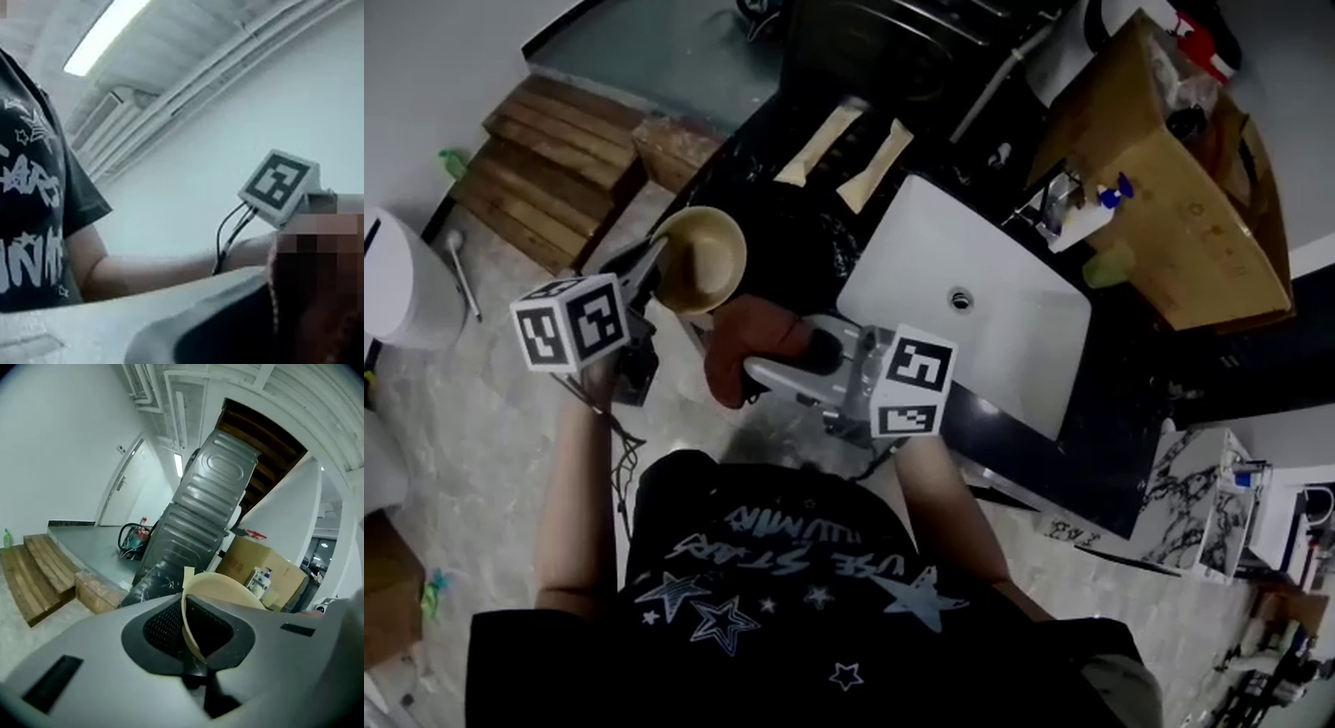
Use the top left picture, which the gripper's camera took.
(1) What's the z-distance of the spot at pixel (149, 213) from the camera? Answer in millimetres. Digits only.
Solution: 3626
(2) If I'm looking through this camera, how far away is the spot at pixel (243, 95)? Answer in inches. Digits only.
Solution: 95.7
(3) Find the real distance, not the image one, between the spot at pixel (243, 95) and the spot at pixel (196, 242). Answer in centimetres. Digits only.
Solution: 166.2
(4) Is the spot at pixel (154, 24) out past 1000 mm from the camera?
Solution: Yes
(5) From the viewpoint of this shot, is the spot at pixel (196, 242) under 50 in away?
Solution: No
